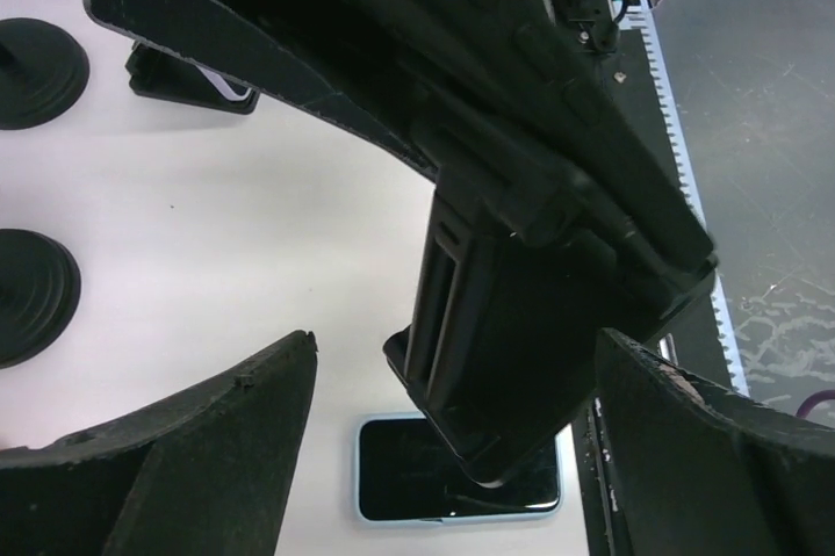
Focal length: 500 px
How far should you strafe to line up with the phone at pixel (417, 491) in cm? Left: 2.9 centimeters
Which direction and how far sideways to align the fingertips with the light blue case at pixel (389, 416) in cm? Left: 5.1 centimeters
How far does the TCP still need to travel forward to reach the level of the light blue case in cm? 7.9 centimeters
